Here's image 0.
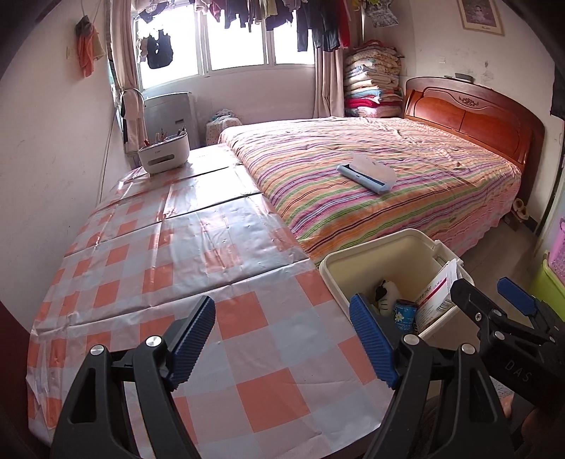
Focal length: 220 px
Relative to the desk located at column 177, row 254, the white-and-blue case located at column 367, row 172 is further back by 15.4 centimeters.
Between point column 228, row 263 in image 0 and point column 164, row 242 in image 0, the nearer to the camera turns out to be point column 228, row 263 in image 0.
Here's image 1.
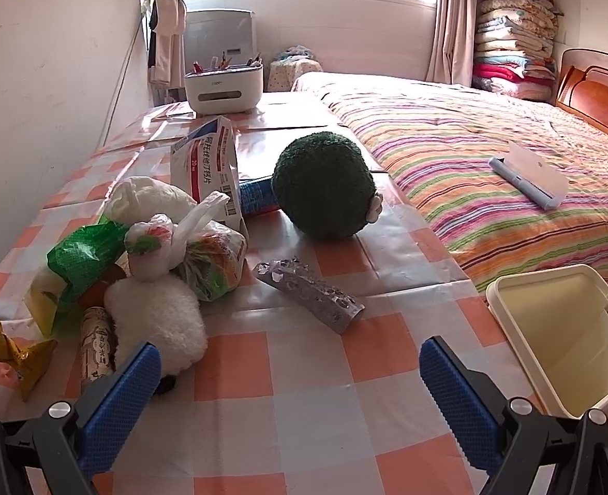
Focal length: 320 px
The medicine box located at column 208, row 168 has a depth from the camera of 31.3 centimeters.
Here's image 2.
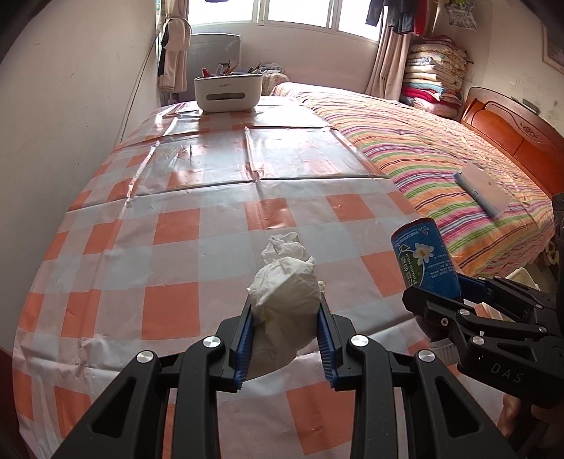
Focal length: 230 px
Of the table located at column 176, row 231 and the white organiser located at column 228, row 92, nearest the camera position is the table.
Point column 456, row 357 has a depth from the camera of 9.7 centimeters.
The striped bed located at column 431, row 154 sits 50.8 centimeters from the camera.
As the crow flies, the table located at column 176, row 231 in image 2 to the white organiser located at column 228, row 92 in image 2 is 49.4 centimeters.
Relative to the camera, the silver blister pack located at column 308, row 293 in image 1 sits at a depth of 25.6 centimeters.
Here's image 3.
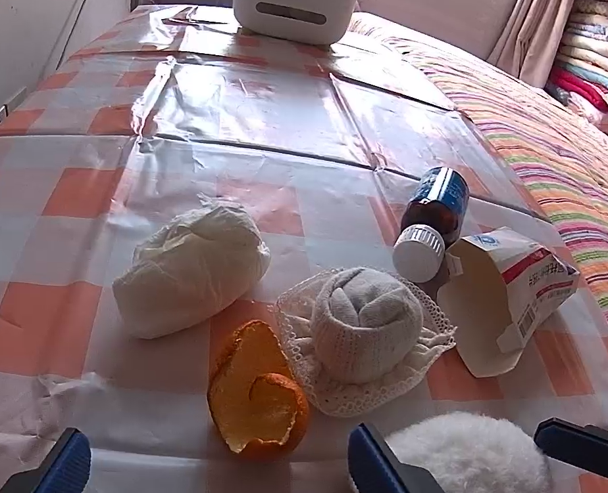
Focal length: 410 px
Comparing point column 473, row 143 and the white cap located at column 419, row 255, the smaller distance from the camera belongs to the white cap located at column 419, row 255.
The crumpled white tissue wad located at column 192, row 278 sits 17.6 centimeters from the camera.
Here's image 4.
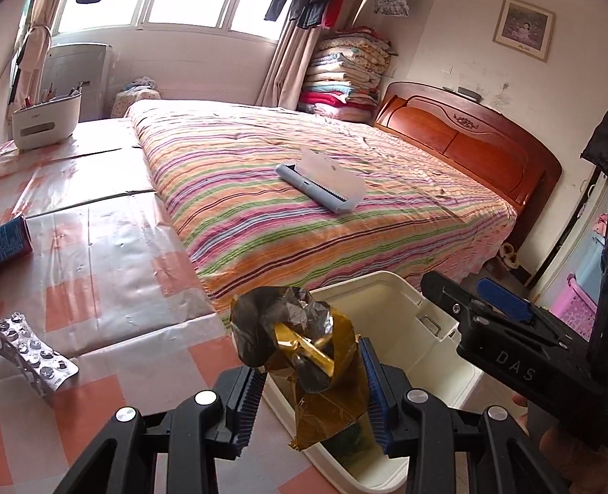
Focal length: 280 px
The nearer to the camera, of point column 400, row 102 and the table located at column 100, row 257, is the table located at column 100, row 257.
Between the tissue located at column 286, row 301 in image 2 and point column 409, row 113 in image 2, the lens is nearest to the tissue located at column 286, row 301 in image 2.
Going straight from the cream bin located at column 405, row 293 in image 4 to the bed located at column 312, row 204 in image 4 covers 19.4 centimeters.
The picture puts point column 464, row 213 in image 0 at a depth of 55.6 centimeters.
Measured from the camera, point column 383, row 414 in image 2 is 3.8 centimeters away.
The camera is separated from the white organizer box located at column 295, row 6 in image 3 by 57.9 centimeters.
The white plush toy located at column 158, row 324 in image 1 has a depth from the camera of 18.8 centimeters.
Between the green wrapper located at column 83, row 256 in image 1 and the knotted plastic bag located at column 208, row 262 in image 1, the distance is 10.6 centimeters.
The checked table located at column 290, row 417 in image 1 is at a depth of 18.6 centimeters.
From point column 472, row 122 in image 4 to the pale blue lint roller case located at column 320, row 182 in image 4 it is 201.7 centimeters.
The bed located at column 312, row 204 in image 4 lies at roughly 41.7 centimeters from the camera.
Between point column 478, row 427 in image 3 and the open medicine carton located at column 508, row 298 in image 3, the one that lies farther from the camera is the open medicine carton located at column 508, row 298 in image 3.
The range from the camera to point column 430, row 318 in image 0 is 26.3 centimeters.
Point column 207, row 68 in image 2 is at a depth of 145.3 centimeters.
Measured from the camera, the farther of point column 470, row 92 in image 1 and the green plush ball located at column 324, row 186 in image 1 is point column 470, row 92 in image 1.
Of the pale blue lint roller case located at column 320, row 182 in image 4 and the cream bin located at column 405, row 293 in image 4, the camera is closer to the cream bin.
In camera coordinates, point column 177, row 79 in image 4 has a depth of 198.4 centimeters.
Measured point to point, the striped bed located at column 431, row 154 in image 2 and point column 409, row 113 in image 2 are 71.8 centimeters apart.
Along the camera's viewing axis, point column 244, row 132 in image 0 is 115.0 centimeters out.
